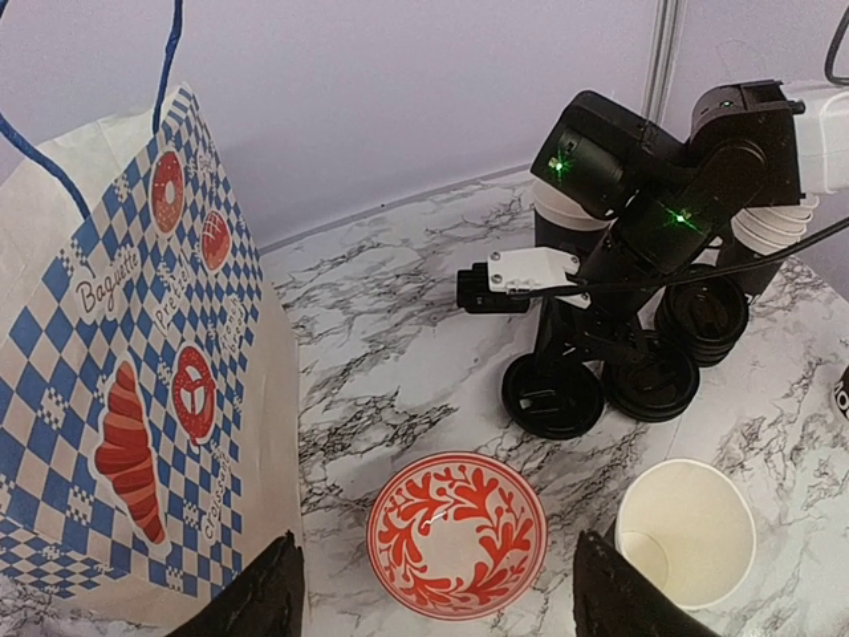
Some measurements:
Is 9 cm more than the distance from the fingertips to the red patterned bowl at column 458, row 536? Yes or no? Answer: no
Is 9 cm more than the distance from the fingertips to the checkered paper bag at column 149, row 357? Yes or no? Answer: no
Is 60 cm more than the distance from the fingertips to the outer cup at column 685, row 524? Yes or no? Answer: yes
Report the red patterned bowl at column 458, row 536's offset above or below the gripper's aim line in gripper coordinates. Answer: down 17.5 cm
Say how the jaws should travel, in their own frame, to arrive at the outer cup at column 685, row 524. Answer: right 17.5 cm, down 14.6 cm, forward 11.6 cm
